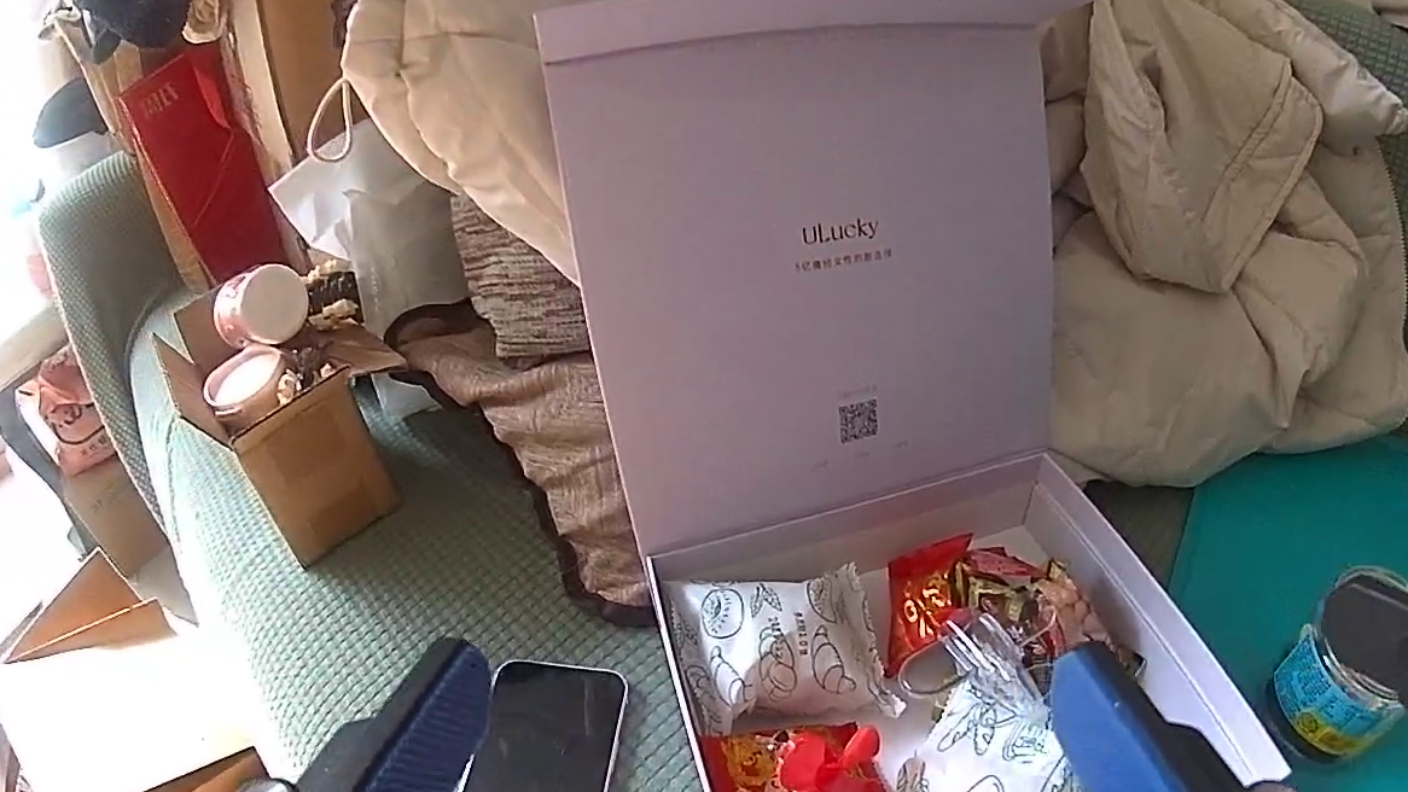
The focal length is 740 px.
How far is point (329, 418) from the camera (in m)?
0.373
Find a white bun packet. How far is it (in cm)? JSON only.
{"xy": [774, 641], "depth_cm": 30.8}
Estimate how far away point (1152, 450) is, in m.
0.402
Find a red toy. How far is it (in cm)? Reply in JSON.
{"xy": [828, 768], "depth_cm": 26.5}
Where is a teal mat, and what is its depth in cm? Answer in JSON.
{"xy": [1390, 526], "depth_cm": 39.2}
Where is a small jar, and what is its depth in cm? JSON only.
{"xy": [1324, 683], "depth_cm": 25.7}
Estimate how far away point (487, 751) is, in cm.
30.7
